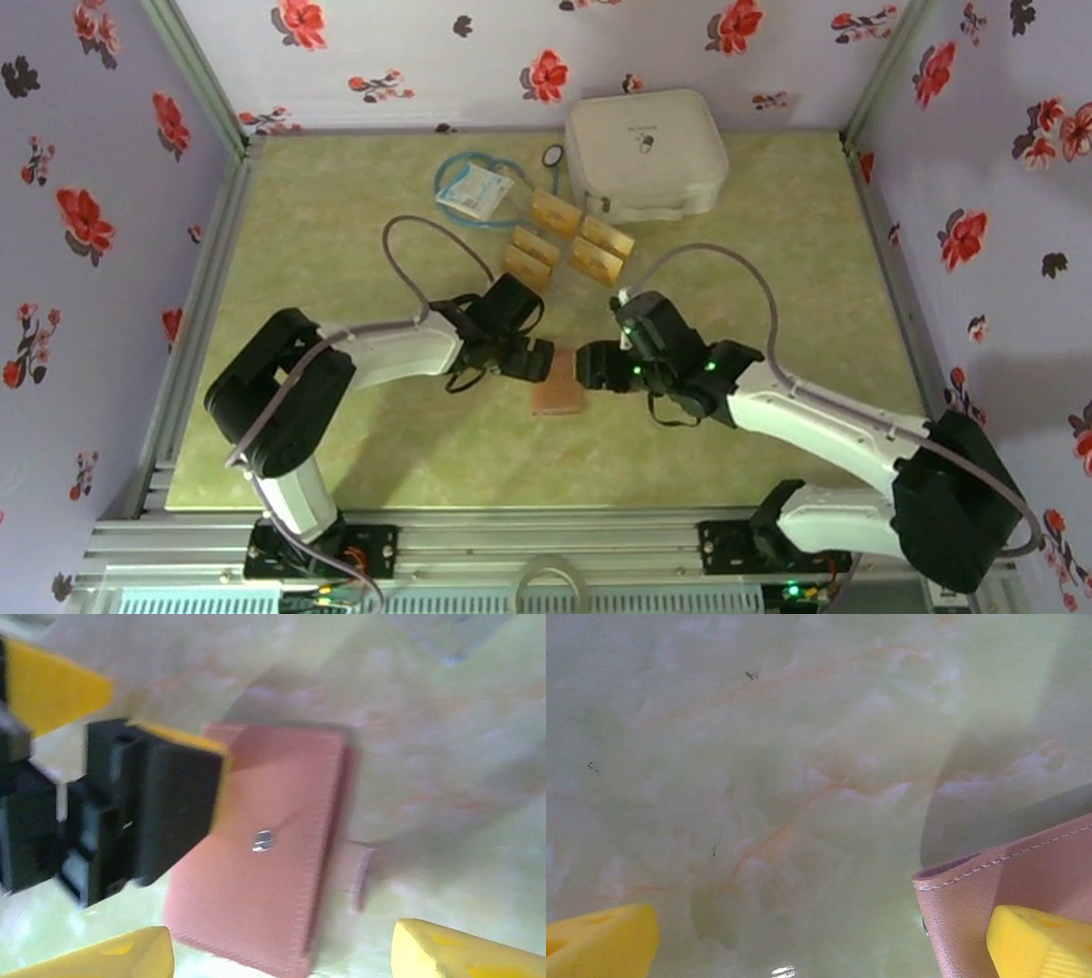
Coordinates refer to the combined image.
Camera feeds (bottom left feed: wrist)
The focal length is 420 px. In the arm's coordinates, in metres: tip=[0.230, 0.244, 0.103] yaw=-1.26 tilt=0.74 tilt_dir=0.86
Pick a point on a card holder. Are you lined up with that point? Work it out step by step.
Card holder: at (286, 896)
Where the gripper would land, going straight down: (376, 899)
Offset right in the image ≈ -0.036 m
Offset up in the image ≈ 0.001 m
Image right, in the arm's axes = (cos(yaw), sin(yaw)) = (cos(-1.26), sin(-1.26)) = (0.306, -0.952)
Image up, in the arm's axes = (-sin(yaw), cos(yaw)) = (0.952, 0.306)
Move = offset right × image right + offset up × image up = -0.036 × (0.306, -0.952) + 0.001 × (0.952, 0.306) = (-0.010, 0.035) m
New position = tip + move = (0.230, 0.244) + (-0.010, 0.035) = (0.220, 0.279) m
Distance to move = √((-0.010)² + 0.035²) = 0.036 m
Lined up (within 0.02 m)? 0.036 ≥ 0.02, so no
